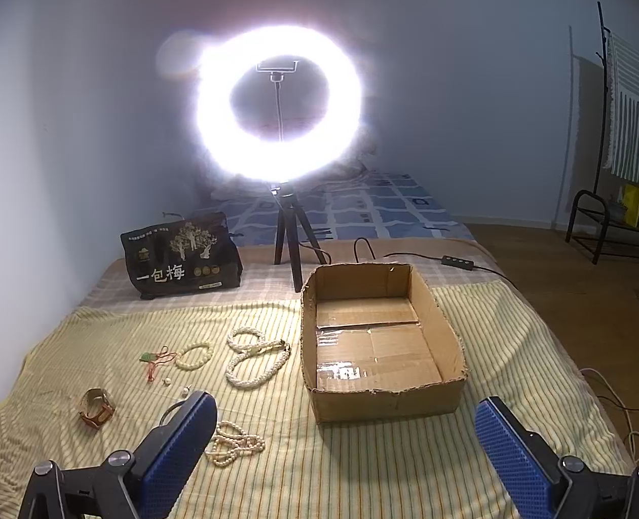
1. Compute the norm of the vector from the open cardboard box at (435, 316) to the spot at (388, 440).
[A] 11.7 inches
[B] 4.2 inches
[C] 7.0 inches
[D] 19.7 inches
[C]
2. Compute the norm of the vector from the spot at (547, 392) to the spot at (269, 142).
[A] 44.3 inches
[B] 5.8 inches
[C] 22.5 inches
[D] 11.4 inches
[C]
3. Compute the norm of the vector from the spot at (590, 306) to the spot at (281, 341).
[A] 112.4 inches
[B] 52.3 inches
[B]
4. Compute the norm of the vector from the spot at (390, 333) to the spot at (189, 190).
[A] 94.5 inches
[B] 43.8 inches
[B]
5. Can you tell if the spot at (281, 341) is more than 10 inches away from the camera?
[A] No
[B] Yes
[B]
